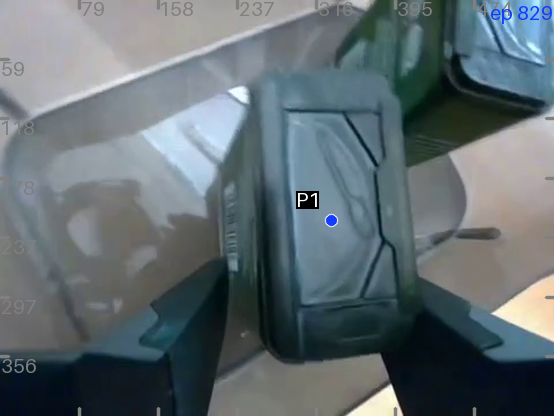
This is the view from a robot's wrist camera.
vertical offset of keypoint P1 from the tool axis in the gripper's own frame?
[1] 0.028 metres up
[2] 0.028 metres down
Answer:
[1]
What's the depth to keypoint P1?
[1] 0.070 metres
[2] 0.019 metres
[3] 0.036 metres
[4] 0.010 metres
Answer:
[1]
